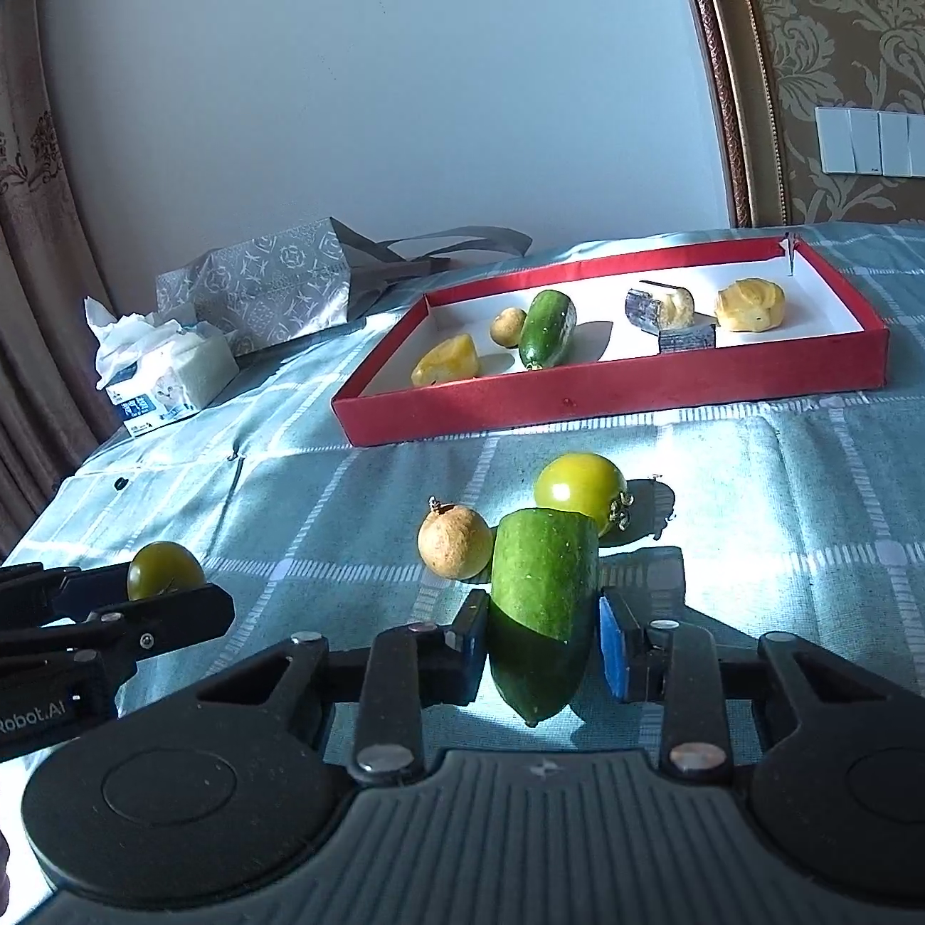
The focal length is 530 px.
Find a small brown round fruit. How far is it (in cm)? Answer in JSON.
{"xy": [453, 545], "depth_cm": 19.6}
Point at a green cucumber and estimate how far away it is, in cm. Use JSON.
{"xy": [544, 591], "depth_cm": 12.5}
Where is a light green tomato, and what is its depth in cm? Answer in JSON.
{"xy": [580, 488], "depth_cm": 19.5}
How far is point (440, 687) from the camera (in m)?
0.091
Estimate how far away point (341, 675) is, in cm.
8.3
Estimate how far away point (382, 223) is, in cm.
74.6
